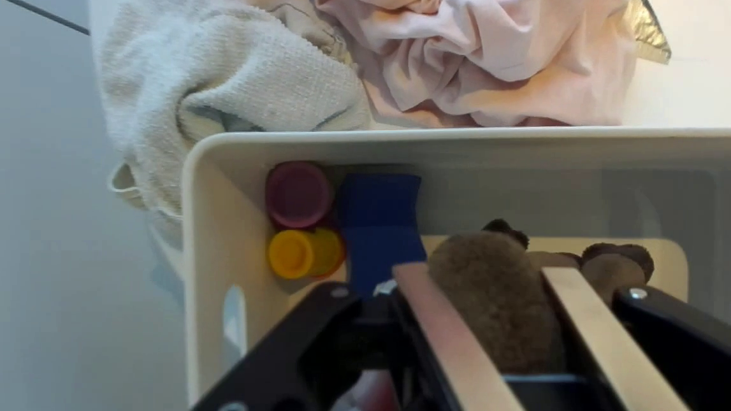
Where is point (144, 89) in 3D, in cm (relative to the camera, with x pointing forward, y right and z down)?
(35.6, -16.5, -8.7)

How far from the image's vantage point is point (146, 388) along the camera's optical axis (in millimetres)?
559

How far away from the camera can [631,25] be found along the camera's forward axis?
36.5 centimetres

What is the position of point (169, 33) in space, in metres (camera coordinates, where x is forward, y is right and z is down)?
(0.362, -0.149, -0.131)

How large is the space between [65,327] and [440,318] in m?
0.585

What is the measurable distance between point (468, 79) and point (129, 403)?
52.3 cm

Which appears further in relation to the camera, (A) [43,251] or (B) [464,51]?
(A) [43,251]

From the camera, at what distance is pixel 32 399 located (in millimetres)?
538

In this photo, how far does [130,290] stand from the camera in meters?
0.561

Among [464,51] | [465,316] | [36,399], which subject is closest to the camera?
[465,316]

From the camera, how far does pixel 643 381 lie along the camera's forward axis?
0.083 m

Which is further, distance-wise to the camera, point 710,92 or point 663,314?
point 710,92

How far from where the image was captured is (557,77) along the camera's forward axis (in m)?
0.329

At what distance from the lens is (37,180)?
56.8 centimetres

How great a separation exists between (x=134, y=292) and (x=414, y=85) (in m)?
0.419

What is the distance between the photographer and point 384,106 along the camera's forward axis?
1.281 feet

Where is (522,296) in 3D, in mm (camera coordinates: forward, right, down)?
(118, 40, 23)

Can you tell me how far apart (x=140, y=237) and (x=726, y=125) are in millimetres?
601

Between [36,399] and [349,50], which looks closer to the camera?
[349,50]

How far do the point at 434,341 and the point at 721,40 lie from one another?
40.9 centimetres

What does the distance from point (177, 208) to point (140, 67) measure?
0.366 ft

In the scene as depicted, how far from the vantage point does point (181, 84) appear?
34.2 centimetres

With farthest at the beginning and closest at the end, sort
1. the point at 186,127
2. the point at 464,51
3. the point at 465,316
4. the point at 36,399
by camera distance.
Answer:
the point at 36,399 > the point at 186,127 > the point at 464,51 > the point at 465,316
